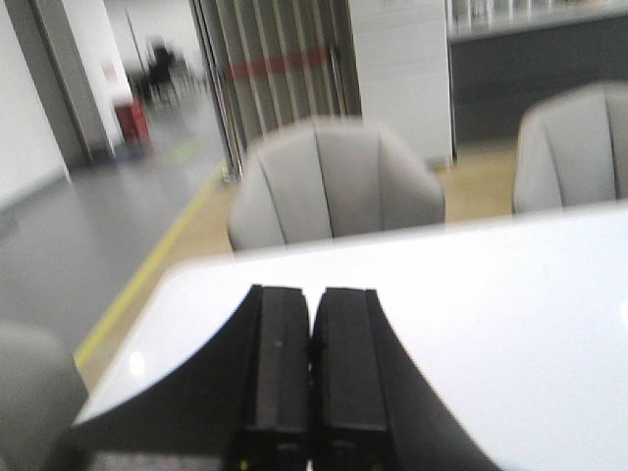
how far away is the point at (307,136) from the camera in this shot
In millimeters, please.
About 1187 mm from the camera.
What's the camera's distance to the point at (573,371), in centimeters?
Estimated at 53.3 cm.
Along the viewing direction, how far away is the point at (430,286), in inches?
About 28.8 in from the camera.
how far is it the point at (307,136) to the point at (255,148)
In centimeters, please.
~13.2 cm
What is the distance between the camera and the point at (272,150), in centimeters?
Estimated at 116.2 cm.
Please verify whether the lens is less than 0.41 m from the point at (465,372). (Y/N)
N.
